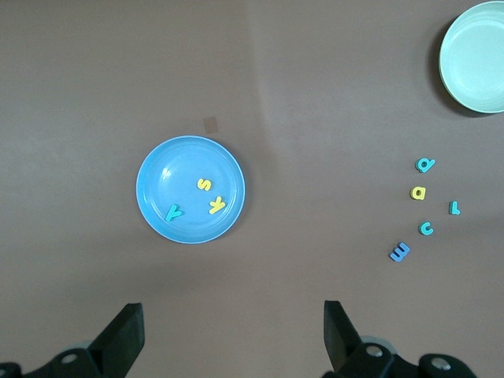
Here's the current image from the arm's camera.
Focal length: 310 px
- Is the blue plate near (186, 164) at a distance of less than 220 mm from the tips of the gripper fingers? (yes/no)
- no
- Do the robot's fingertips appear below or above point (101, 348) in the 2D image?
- above
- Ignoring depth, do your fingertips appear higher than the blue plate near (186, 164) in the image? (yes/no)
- no
